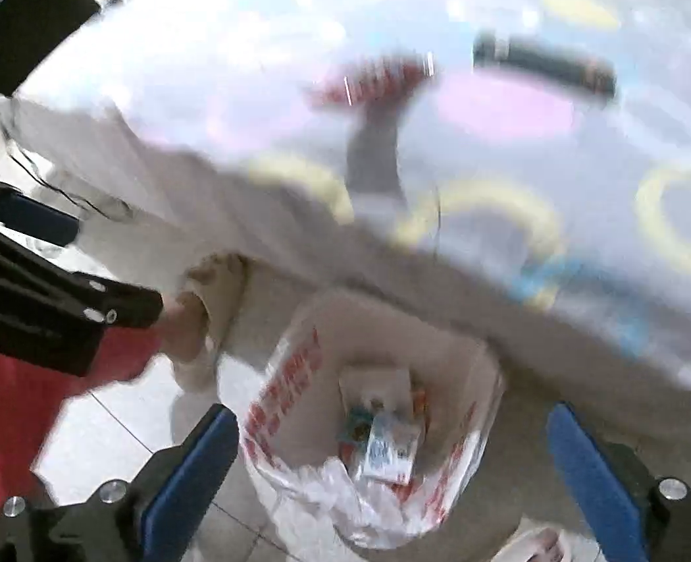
Which is the more distant of point <357, 360> and point <666, 510>? Reply in plain English.
Of point <357, 360> and point <666, 510>, the one with the larger depth is point <357, 360>.
Which sits in front relative to the camera, point <97, 130> or point <387, 228>? Reply in plain English.
Looking at point <97, 130> and point <387, 228>, the camera sits closer to point <387, 228>.
Between point <598, 116> and point <499, 539>, which is further from where the shot was taken? Reply in plain English.
Between point <499, 539> and point <598, 116>, the more distant from the lens is point <499, 539>.
Quick one: depth of point <493, 272> (mm)? Reply in plain English.
The z-distance from the camera to point <493, 272> is 218 millimeters.
I'm wondering how far point <387, 228> is from point <666, 510>. In mm, please. Reply in plain English.
Measured point to point, point <666, 510> and point <387, 228> are 207 millimeters apart.
How far do you reckon point <97, 130> is from point <499, 539> (mm)? Reply in plain English.
distance from point <97, 130> to point <499, 539> is roughly 751 millimeters
